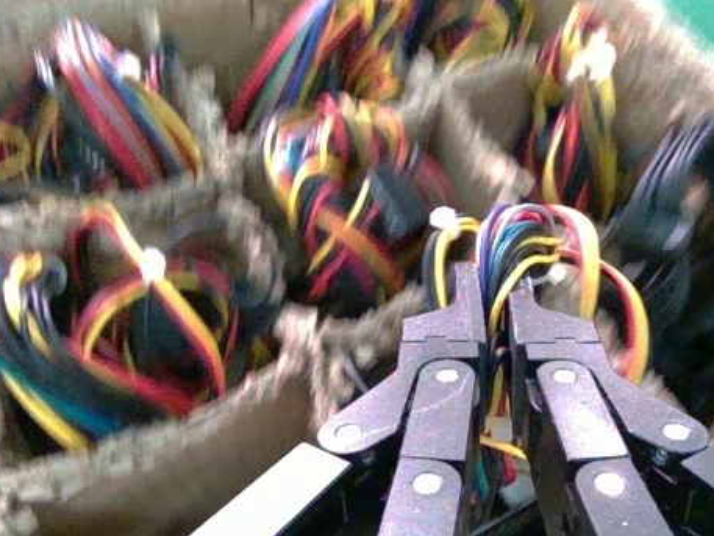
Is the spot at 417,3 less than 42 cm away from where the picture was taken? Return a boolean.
True

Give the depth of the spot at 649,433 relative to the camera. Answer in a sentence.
The spot at 649,433 appears at a camera distance of 9.3 cm.

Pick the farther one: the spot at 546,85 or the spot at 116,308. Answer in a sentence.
In terms of distance to the camera, between the spot at 546,85 and the spot at 116,308 the larger belongs to the spot at 546,85.

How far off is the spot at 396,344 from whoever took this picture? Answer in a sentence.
The spot at 396,344 appears at a camera distance of 21.8 cm.

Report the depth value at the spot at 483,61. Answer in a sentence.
Looking through the camera, the spot at 483,61 is about 28.8 cm away.

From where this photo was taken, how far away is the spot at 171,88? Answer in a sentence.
In camera coordinates, the spot at 171,88 has a depth of 25.0 cm.

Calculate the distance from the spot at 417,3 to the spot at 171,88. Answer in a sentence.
The spot at 417,3 and the spot at 171,88 sit about 10.3 cm from each other.

